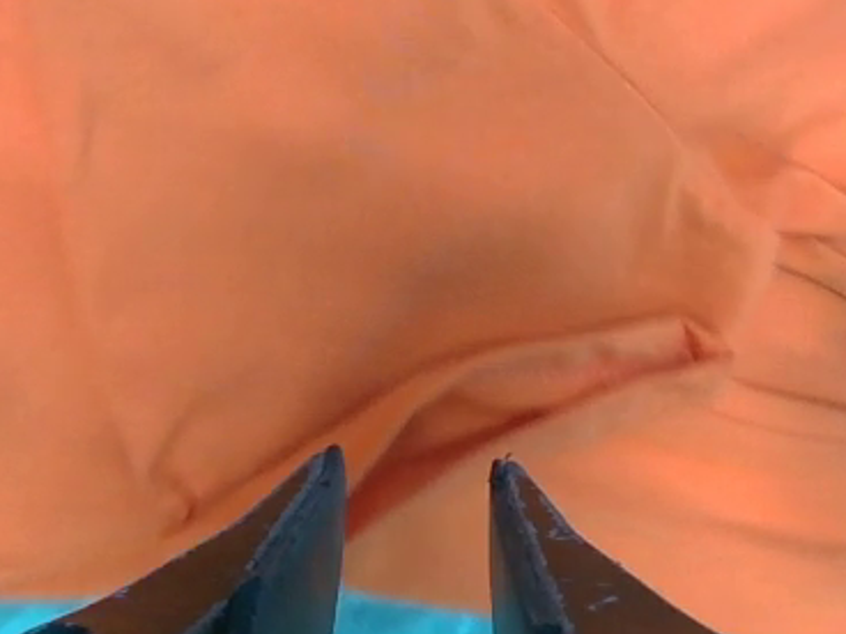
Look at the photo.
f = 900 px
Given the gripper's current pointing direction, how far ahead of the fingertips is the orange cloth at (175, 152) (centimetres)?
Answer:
8.2 cm
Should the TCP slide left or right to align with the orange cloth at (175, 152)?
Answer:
Left
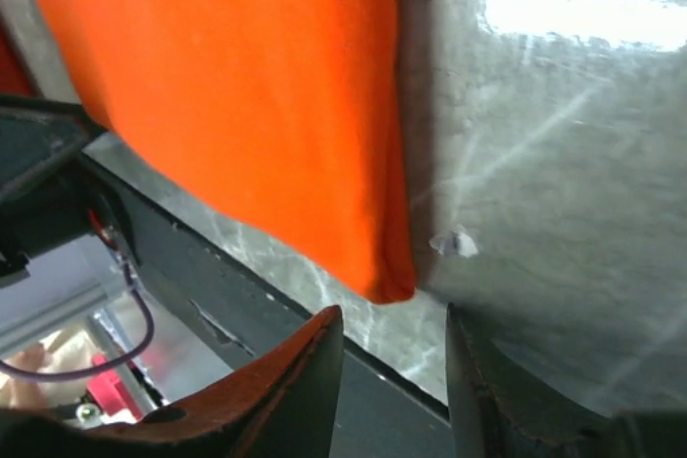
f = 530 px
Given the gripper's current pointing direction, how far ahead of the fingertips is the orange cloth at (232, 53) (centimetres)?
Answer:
5.1 cm
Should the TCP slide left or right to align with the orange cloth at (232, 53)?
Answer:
Left
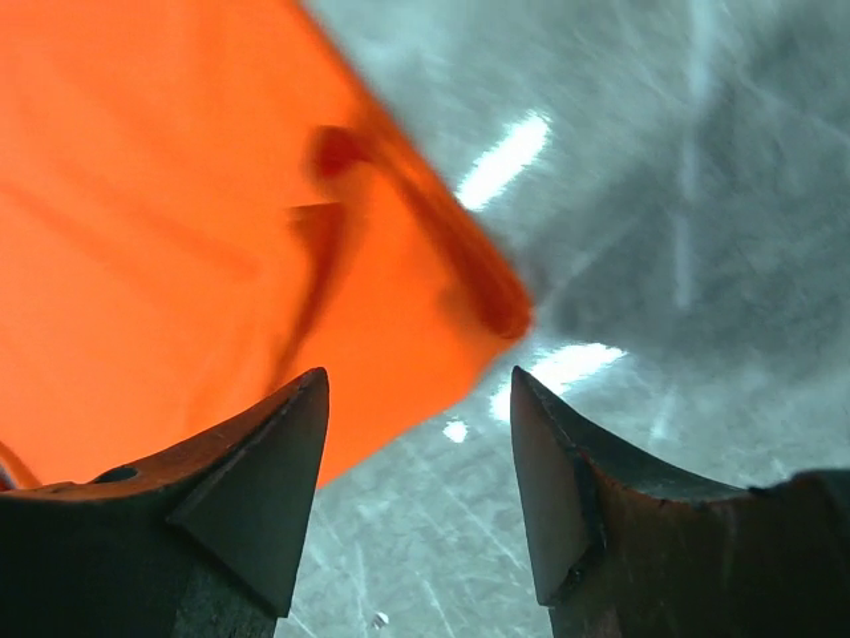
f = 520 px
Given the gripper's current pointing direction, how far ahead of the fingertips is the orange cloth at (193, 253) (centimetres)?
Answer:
8.8 cm
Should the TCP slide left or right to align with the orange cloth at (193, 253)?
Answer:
Left
